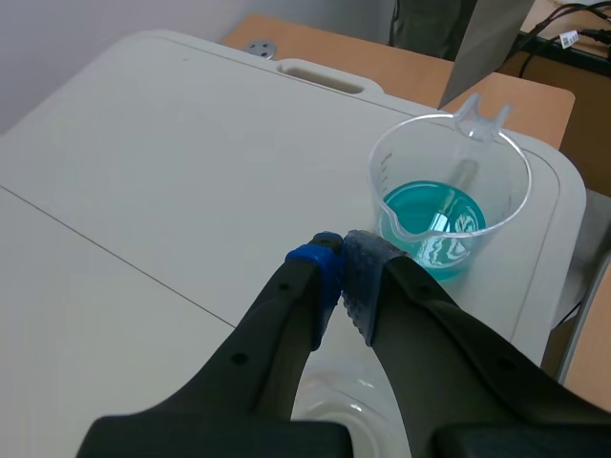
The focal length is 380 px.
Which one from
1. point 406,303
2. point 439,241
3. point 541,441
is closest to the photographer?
point 541,441

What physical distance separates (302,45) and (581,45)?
0.54 metres

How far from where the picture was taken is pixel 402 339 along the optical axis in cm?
8.5

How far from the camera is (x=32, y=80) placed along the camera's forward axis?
20.70 inches

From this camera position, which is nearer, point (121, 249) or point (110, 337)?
point (110, 337)

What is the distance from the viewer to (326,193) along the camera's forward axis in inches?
13.30

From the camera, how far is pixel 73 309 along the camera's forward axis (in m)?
0.30

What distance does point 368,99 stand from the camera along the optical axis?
1.292ft

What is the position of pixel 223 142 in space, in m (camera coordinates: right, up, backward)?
(-0.086, 0.096, -0.382)

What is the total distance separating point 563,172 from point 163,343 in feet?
1.18

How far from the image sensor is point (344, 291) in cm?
11.8

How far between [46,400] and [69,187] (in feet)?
0.66

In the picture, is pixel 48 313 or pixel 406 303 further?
pixel 48 313

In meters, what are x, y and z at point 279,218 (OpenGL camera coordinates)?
(-0.025, 0.016, -0.330)

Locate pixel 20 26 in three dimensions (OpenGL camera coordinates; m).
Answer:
(-0.379, 0.277, -0.491)

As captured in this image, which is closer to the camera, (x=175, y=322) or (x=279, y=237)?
(x=175, y=322)

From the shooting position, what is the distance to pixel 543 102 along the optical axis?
64.7 cm

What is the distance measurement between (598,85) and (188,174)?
0.80m

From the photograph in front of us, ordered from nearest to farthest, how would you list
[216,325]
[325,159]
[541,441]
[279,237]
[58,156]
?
[541,441] → [216,325] → [279,237] → [325,159] → [58,156]

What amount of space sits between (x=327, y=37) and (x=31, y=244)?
0.67 metres

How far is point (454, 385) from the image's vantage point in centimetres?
6.4

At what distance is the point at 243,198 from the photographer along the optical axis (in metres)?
0.34

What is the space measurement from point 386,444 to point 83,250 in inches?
11.47
